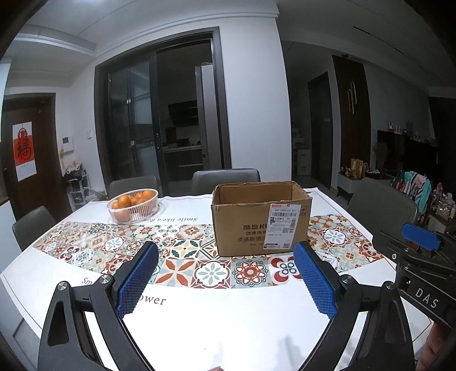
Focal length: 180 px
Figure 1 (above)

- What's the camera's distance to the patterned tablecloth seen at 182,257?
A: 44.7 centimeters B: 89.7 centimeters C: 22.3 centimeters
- A
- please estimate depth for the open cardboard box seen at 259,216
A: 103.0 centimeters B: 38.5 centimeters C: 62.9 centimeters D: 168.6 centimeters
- B
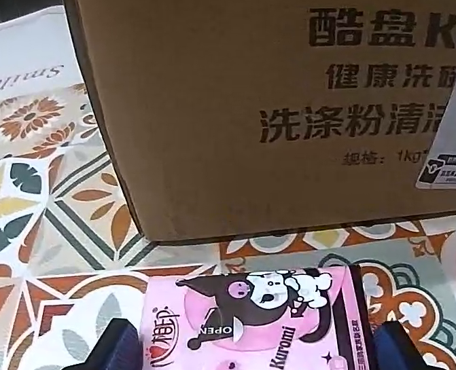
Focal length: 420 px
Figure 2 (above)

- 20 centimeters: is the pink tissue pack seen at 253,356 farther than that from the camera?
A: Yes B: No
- B
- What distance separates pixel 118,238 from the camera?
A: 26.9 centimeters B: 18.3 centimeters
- B
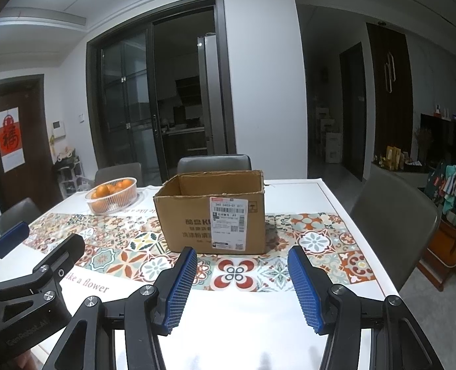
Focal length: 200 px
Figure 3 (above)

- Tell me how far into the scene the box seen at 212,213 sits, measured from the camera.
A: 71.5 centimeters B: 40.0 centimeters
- B
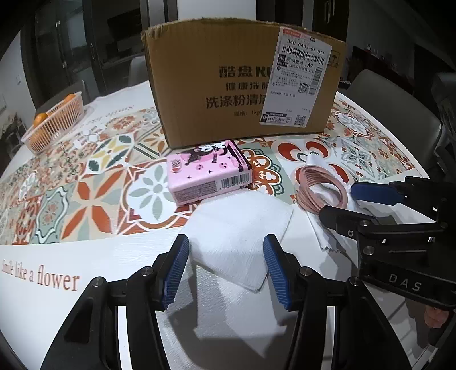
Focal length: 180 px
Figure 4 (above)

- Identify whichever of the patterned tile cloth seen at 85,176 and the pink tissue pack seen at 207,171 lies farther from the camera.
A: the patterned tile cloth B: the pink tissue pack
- A
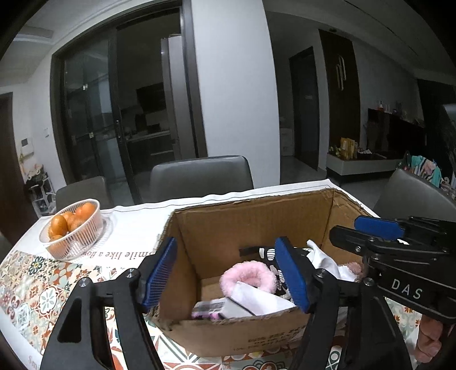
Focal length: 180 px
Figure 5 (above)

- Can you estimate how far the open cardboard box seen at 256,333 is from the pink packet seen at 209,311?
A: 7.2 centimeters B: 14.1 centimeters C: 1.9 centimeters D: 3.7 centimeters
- A
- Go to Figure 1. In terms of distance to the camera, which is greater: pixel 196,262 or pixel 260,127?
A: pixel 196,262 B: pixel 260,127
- B
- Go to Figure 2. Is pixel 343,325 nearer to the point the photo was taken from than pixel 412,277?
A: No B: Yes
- B
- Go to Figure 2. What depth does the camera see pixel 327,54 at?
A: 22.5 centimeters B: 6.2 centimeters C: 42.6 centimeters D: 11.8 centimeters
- D
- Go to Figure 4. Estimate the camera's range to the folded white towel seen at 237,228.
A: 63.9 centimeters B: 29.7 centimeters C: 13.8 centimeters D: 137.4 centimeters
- C
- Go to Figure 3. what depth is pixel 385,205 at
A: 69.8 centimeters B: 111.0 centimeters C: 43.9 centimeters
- C
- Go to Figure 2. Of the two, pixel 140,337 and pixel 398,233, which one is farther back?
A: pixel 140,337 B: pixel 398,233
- B
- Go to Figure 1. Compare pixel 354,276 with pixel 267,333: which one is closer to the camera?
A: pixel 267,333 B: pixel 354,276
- A
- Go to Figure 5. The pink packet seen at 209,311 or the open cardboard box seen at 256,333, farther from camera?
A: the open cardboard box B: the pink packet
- B
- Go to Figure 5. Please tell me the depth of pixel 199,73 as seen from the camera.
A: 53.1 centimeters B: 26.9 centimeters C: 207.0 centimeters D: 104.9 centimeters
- D
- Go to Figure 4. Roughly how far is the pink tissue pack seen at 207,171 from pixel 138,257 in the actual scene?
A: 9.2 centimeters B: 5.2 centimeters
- A
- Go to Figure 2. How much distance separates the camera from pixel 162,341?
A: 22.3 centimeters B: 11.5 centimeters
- B
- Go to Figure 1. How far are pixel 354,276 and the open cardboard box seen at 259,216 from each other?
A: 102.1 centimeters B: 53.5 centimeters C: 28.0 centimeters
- C
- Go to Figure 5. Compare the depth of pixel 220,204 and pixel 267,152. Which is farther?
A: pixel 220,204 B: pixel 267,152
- B
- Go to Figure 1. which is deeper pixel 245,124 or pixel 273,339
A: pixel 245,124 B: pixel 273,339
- A
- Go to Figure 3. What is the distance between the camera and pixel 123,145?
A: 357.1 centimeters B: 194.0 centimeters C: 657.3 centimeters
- B
